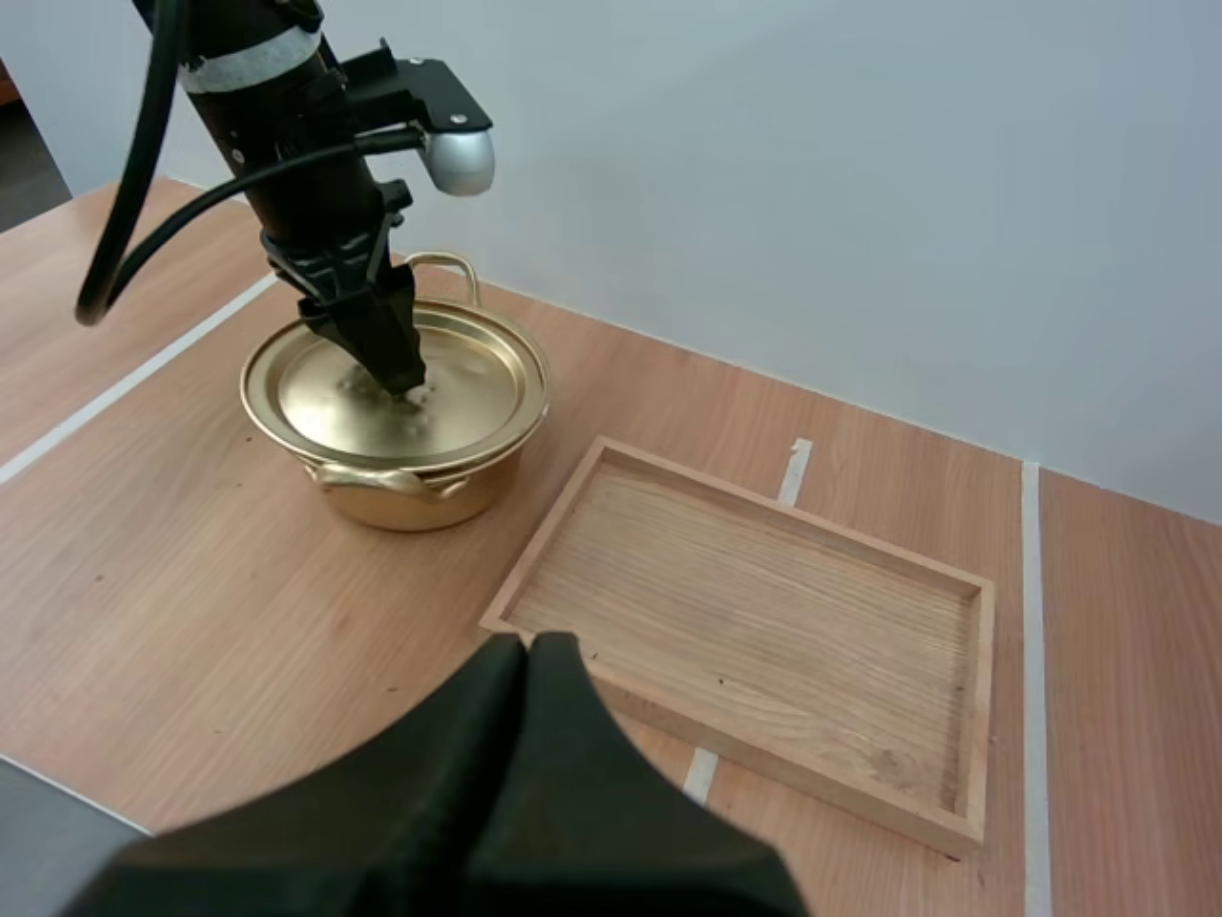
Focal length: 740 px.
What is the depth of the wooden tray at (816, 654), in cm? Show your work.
Actual size: about 25.8 cm
Edges: (537, 532), (987, 726)
Size in the image = sqrt((987 - 537)^2 + (726 - 532)^2) = 490 px
Distance from the camera = focal length * actual size / size in the image = 740 * 25.8 / 490 = 39.0 cm
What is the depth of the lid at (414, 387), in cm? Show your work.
Actual size: about 16.6 cm
Edges: (252, 416), (545, 365)
Size in the image = sqrt((545 - 252)^2 + (416 - 365)^2) = 297 px
Distance from the camera = focal length * actual size / size in the image = 740 * 16.6 / 297 = 41.4 cm
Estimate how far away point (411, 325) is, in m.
0.38
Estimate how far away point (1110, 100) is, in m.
0.39
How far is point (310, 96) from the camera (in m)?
0.29
